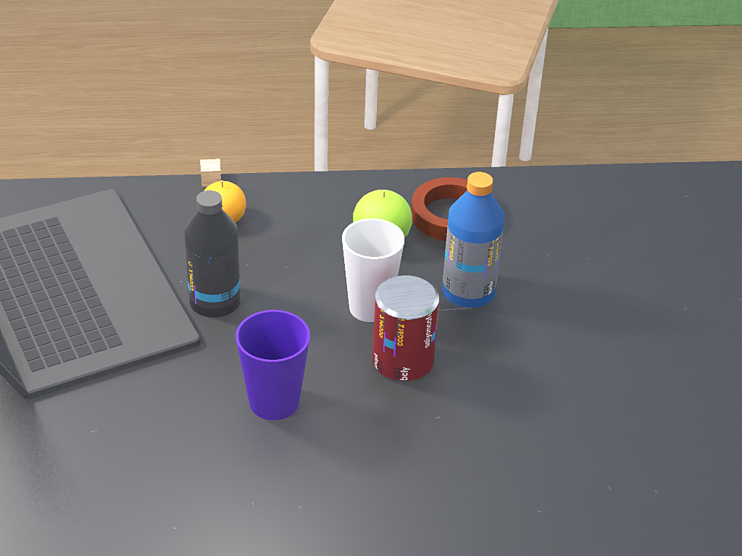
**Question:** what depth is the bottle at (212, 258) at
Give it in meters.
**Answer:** 1.69

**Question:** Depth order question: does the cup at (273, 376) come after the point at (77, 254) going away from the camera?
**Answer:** no

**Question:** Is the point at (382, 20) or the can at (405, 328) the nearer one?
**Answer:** can at (405, 328)

